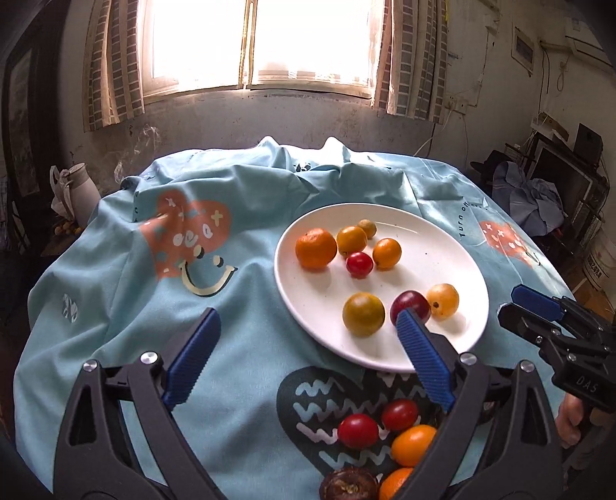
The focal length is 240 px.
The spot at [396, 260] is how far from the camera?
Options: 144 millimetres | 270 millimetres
270 millimetres
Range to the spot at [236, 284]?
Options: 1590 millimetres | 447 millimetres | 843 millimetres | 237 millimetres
237 millimetres
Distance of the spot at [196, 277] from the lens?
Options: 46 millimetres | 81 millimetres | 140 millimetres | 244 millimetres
244 millimetres
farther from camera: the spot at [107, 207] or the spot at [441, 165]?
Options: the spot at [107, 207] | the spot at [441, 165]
the spot at [441, 165]
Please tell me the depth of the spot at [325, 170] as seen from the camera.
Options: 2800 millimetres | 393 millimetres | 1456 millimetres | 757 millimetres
393 millimetres
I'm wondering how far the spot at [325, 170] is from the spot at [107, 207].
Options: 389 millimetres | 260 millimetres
389 millimetres
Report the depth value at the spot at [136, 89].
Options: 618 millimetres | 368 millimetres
618 millimetres
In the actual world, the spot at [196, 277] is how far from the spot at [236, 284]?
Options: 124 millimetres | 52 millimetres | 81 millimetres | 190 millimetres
52 millimetres
